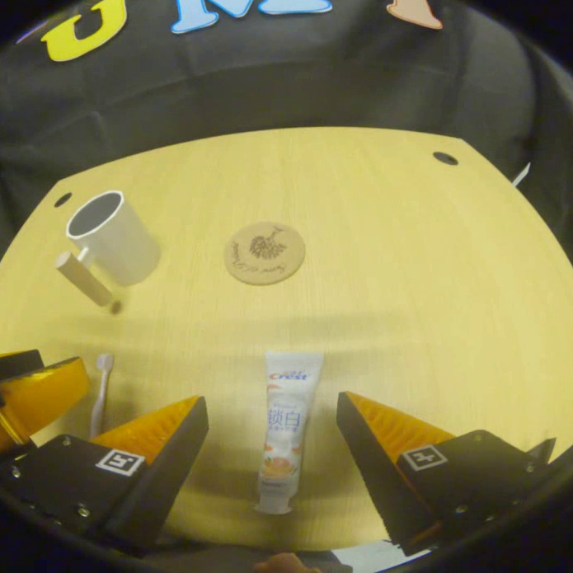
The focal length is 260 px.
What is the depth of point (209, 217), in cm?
35.4
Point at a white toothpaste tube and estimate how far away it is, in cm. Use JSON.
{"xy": [294, 368], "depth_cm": 20.1}
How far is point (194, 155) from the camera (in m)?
0.484
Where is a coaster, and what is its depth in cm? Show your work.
Position in the image: (265, 246)
Edge pixels: (224, 253), (304, 253)
Apparent span = 304 - 224 = 80 px
Actual span ≈ 9.3 cm
Depth = focal length × actual span / apparent span = 260 × 9.3 / 80 = 30.2 cm
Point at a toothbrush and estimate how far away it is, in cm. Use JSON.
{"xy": [104, 361], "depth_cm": 22.8}
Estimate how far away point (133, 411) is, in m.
0.208
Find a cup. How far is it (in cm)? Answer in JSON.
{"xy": [108, 233], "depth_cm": 22.1}
